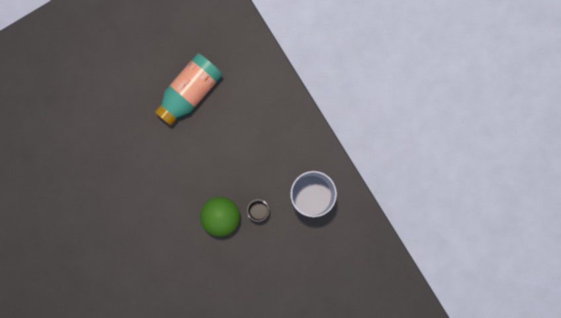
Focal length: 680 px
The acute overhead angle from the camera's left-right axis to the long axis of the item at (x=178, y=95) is 49 deg.
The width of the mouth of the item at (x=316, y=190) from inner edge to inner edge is 5.9 centimetres.
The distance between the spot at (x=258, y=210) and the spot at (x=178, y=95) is 20.2 centimetres.
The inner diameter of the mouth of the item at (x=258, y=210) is 2.8 centimetres.
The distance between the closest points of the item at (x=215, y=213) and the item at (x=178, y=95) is 12.2 centimetres.
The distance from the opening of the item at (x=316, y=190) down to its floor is 8.2 centimetres.
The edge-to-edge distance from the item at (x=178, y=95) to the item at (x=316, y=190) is 18.2 centimetres.
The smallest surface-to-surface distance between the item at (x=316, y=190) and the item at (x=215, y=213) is 7.6 centimetres.
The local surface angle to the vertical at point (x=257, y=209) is 90 deg.
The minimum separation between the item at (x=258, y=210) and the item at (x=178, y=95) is 15.8 centimetres.
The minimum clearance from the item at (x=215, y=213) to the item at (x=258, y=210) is 1.1 centimetres.
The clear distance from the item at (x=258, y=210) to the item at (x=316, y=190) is 3.4 centimetres.
